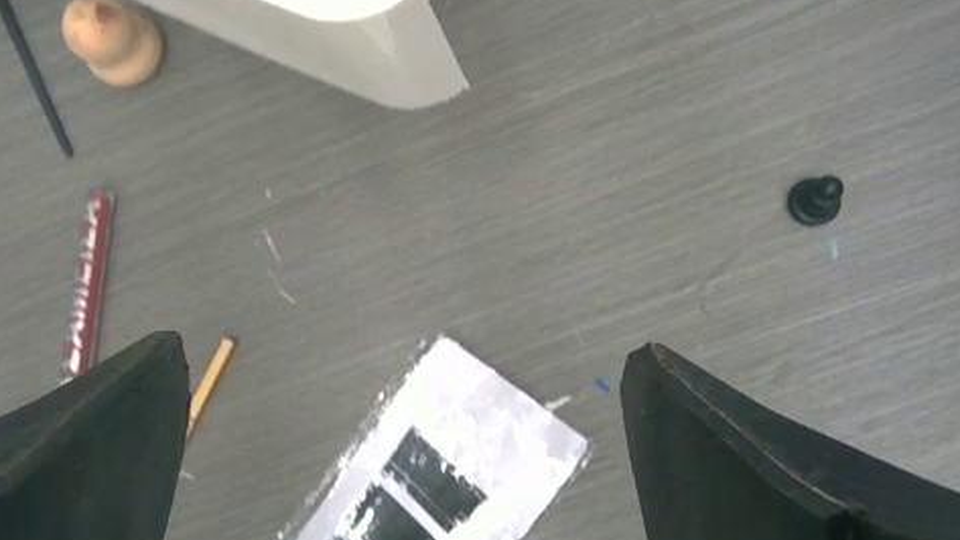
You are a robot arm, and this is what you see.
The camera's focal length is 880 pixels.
In the left-right direction, the small tan knob at (110, 33) is displaced from the claw by 139 mm left.
Depth-wise, along the approach, the small tan knob at (110, 33) lies in front of the fingers by 256 mm.
